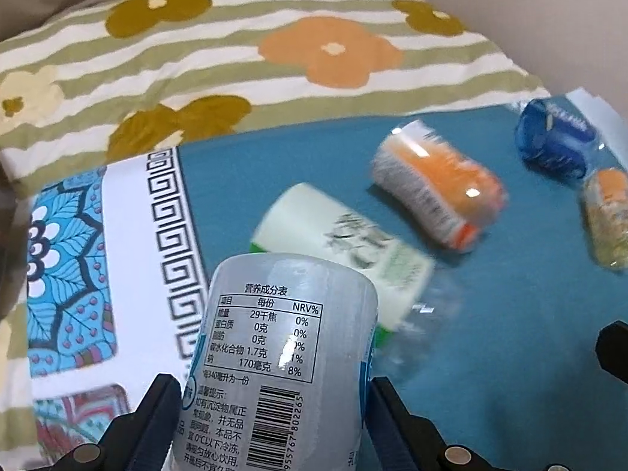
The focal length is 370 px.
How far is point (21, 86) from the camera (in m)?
0.59
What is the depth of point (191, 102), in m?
0.56
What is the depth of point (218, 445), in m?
0.08
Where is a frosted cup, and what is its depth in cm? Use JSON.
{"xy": [275, 392], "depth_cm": 8.6}
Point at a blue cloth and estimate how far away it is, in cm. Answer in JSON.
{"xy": [514, 384], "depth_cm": 20.4}
